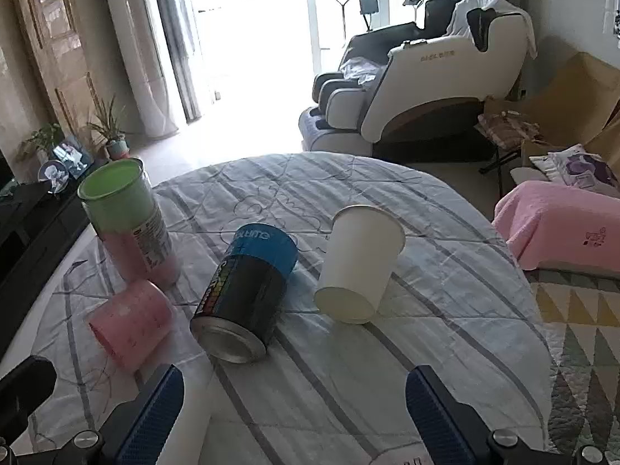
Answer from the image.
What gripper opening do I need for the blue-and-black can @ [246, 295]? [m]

roughly 0.061 m

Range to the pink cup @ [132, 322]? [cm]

roughly 25.7 cm

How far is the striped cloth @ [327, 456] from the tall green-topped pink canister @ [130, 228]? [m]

roughly 0.247 m

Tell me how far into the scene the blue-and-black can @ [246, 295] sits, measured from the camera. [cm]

roughly 25.8 cm

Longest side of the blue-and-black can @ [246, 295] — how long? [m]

roughly 0.124 m

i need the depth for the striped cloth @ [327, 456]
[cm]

roughly 22.0 cm

